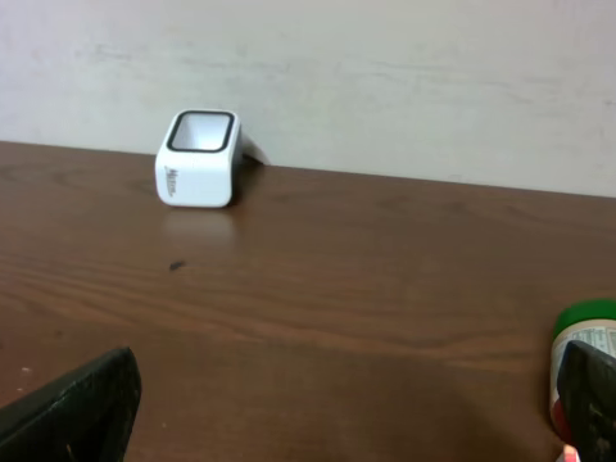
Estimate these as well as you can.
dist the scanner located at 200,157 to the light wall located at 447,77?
0.330 m or so.

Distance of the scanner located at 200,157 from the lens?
Roughly 0.493 m.

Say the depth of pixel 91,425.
Approximately 0.082 m.

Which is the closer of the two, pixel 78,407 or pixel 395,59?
Should be pixel 78,407.

